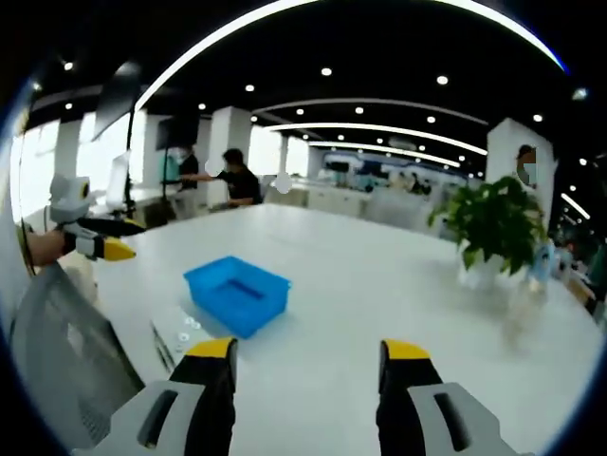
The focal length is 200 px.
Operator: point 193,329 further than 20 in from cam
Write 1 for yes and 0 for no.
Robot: 0
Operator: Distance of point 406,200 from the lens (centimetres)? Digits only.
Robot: 155.3
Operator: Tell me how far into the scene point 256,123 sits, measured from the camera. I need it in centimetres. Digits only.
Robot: 471.6
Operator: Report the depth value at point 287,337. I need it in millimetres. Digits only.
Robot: 282
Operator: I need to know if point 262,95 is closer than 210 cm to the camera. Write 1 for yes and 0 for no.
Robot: 0
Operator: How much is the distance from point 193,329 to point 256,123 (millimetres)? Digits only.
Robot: 5743
